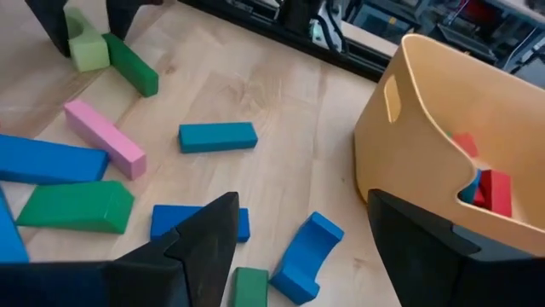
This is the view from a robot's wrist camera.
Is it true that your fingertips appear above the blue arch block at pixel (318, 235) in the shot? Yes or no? Yes.
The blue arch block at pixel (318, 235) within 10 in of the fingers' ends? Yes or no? Yes.
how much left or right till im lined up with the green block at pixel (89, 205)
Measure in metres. Left by 0.132 m.
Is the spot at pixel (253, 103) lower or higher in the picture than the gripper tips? Higher.
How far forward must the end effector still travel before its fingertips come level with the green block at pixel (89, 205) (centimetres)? Approx. 6.0 cm.
